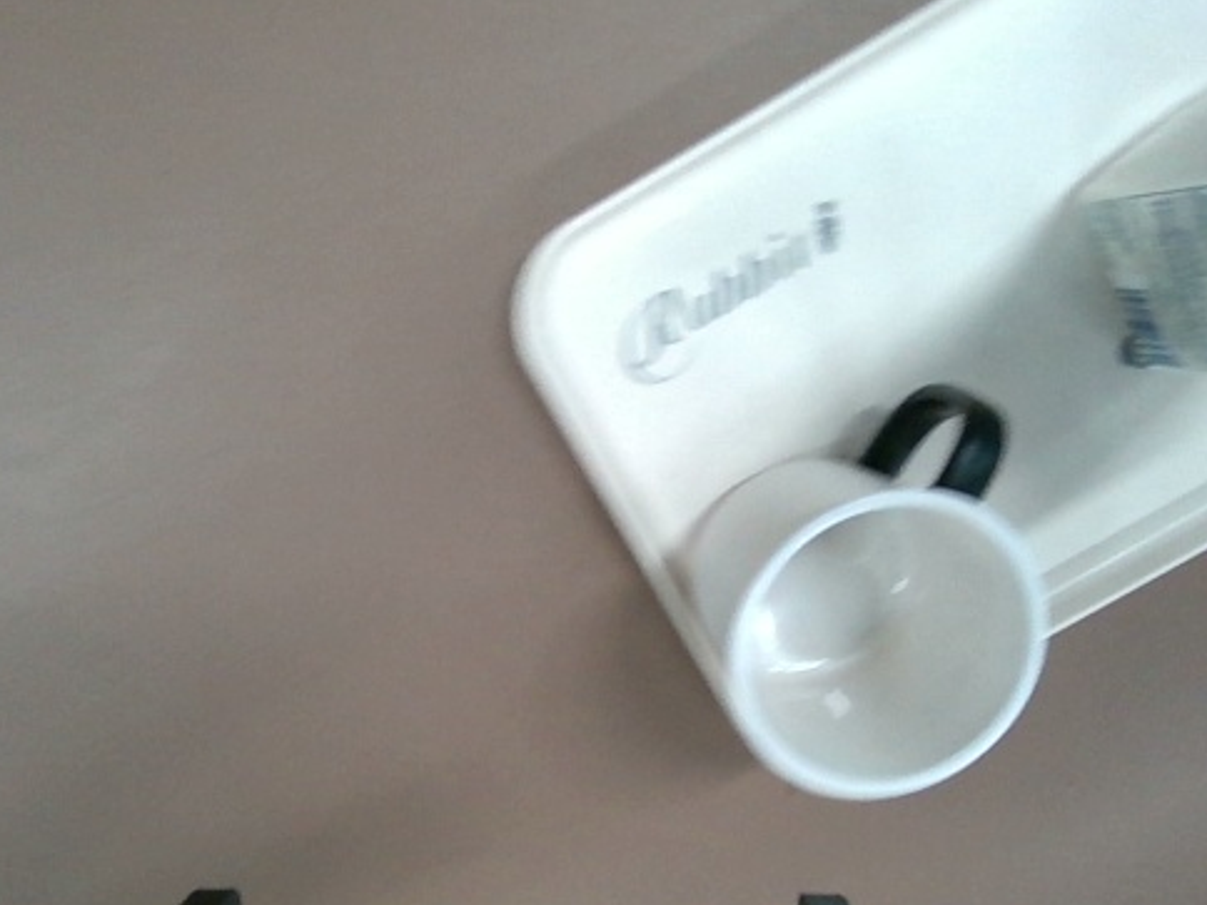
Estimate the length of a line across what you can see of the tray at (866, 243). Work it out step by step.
True span ≈ 22.2 cm
Opposite edges: (873, 41), (1167, 568)
Span in pixels = √((1167 − 873)² + (568 − 41)²) = 603 px
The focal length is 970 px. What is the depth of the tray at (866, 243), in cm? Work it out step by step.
Depth = focal length × true span / span in pixels = 970 × 22.2 / 603 = 35.7 cm
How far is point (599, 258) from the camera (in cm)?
32.8
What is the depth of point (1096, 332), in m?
0.349
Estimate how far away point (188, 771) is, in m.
0.372
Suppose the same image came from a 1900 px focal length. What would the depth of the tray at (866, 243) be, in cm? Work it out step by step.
Depth = focal length × true span / span in pixels = 1900 × 22.2 / 603 = 70.0 cm
